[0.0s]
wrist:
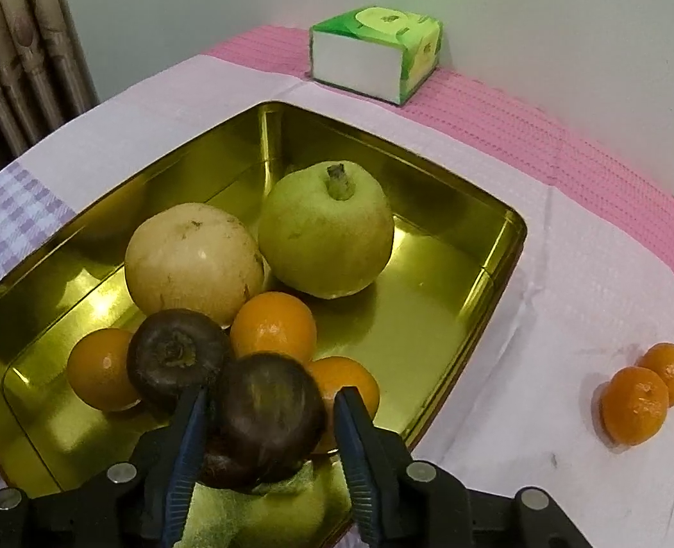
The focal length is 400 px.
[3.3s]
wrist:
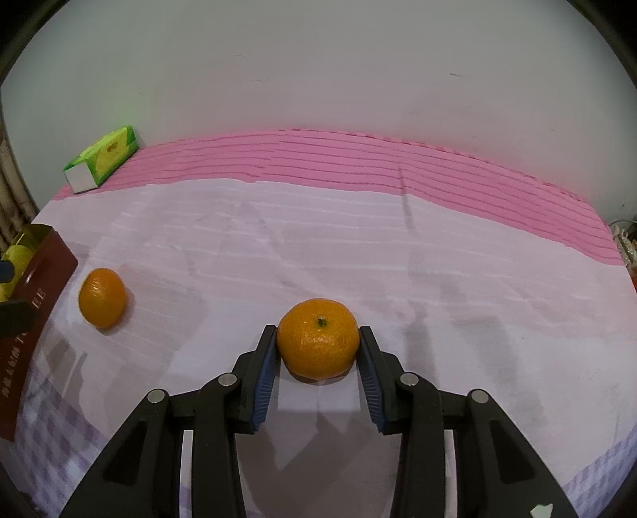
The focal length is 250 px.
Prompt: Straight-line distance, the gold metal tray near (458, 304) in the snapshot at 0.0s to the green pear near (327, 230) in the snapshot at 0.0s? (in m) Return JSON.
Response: {"answer_m": 0.089}

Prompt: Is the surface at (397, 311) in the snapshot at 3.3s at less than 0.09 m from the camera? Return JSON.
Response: {"answer": false}

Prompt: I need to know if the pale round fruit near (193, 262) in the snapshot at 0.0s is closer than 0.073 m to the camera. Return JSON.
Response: {"answer": false}

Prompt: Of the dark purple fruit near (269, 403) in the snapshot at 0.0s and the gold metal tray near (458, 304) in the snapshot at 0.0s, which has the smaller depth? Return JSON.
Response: {"answer": "dark purple fruit"}

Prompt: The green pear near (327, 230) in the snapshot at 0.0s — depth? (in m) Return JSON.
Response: {"answer_m": 0.156}

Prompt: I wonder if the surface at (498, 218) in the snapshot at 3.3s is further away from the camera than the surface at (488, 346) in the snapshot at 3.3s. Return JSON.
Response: {"answer": true}

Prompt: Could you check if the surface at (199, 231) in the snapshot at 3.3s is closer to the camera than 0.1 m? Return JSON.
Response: {"answer": false}

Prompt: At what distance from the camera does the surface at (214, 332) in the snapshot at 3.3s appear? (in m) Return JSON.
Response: {"answer_m": 0.127}

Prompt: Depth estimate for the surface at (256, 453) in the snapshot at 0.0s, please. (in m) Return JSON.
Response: {"answer_m": 0.099}

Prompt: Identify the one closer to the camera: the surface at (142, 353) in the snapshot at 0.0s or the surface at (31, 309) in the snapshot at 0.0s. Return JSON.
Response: {"answer": "surface at (142, 353) in the snapshot at 0.0s"}

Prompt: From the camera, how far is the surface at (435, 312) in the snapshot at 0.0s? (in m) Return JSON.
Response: {"answer_m": 0.199}

